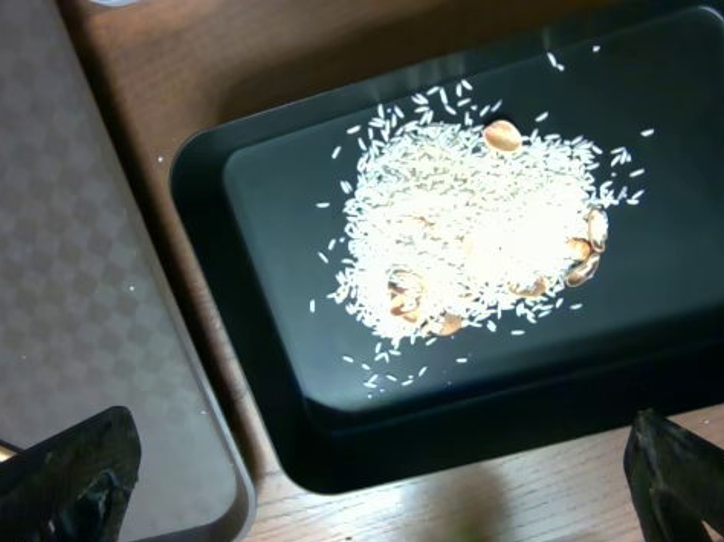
(1) Find the left/right offset of the black tray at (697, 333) relative to the tips of the gripper. (in cm) Tell me briefly.
Solution: 17.0 cm to the right.
(2) Moving forward 10 cm along where it's aimed, does the hand stay short of the black tray? True or false?
Solution: True.
